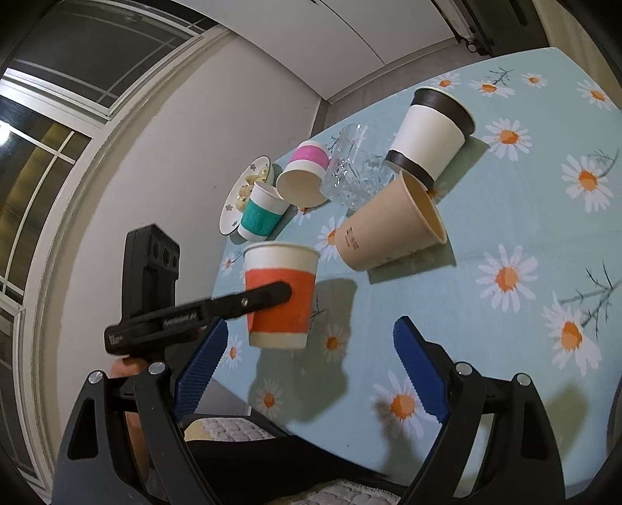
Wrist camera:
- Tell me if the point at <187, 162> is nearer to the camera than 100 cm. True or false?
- True.
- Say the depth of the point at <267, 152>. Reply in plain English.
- The distance between the lens and the point at <267, 152> is 104.5 cm.
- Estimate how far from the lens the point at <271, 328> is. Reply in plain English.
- The point at <271, 328> has a depth from the camera of 18.6 cm.
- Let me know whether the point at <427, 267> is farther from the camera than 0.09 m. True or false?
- True.
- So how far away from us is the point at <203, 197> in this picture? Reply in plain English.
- Relative to the camera, the point at <203, 197> sits at a depth of 80.8 cm.
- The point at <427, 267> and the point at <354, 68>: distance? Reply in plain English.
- The actual distance between the point at <427, 267> and the point at <354, 68> is close to 149.2 cm.
